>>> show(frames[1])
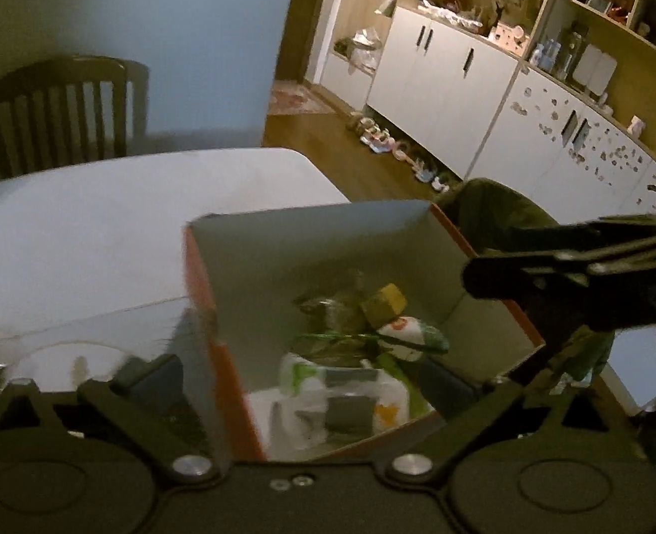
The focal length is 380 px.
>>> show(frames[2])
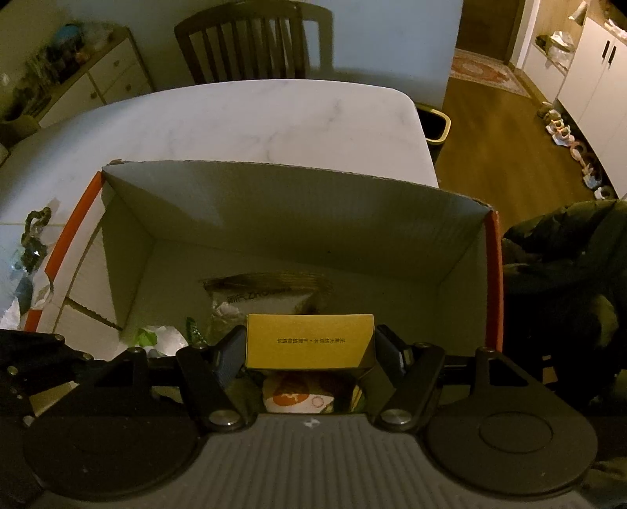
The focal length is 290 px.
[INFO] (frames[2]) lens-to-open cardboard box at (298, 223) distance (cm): 19.4
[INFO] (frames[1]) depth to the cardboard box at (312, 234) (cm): 36.9
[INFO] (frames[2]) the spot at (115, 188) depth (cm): 19.4
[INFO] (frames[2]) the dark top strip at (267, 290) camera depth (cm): 19.7
